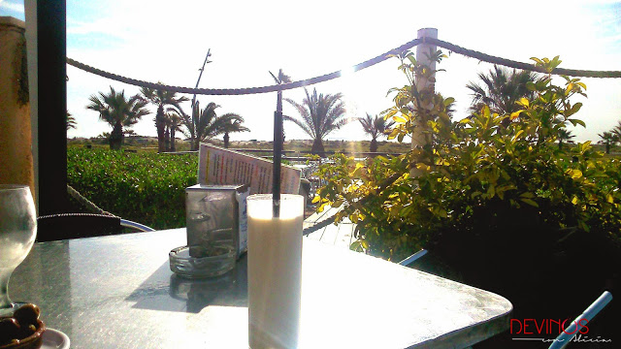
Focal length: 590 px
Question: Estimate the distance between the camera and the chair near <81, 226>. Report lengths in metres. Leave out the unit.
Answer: 1.93

